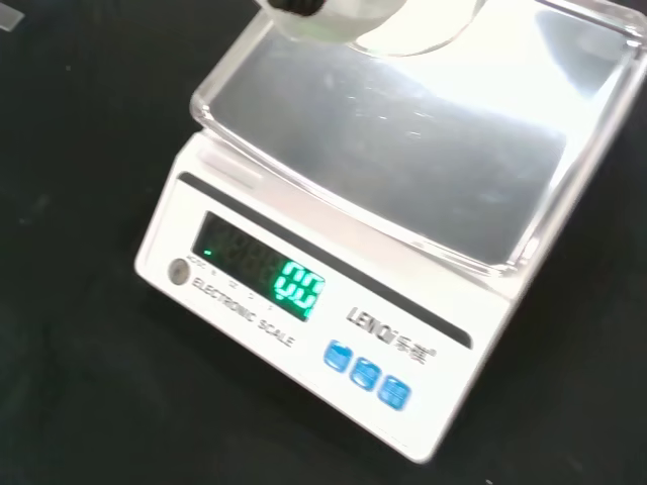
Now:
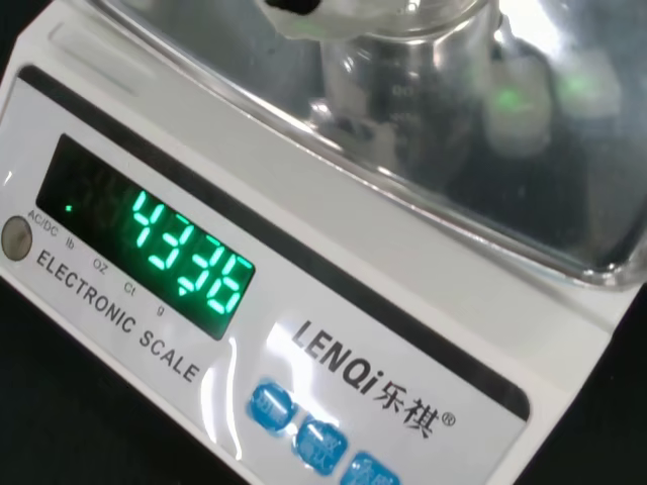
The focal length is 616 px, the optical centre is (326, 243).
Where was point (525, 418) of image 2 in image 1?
[471, 348]
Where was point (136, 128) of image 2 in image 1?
[252, 206]
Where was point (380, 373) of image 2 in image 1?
[395, 331]
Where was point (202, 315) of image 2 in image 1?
[294, 309]
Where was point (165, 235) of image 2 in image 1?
[268, 265]
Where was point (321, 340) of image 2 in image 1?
[363, 316]
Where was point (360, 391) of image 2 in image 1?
[385, 342]
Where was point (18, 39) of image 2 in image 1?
[177, 158]
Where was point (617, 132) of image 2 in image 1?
[507, 200]
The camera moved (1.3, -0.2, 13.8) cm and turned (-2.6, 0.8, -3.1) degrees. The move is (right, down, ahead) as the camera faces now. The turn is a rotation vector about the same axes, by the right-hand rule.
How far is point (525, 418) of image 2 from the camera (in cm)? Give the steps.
Match in image 1: (471, 348)
Lens distortion: small
Without the rotation = (471, 348) rotated by (2.6, -0.8, 3.1) degrees = (456, 327)
Parallax in y = 327 - 418 = -91 px
Pixels from centre = 327 - 243 = 84 px
Depth = (focal length * move down - pixels from centre * move ahead) / parallax = (616 * (-0.2) - 84 * 13.8) / (-91) = (-123.2 - 1159.2) / (-91) = -1282.4 / (-91) = 14.1 cm
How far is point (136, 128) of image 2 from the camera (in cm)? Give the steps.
Match in image 1: (252, 206)
Lens distortion: small
Without the rotation = (252, 206) rotated by (2.6, -0.8, 3.1) degrees = (246, 174)
Parallax in x = 246 - 136 = 110 px
Pixels from centre = 246 - 326 = -80 px
Depth = (focal length * move right - pixels from centre * move ahead) / parallax = (616 * 1.3 - (-80) * 13.8) / 110 = (800.8 - (-1104)) / 110 = 1904.8 / 110 = 17.3 cm
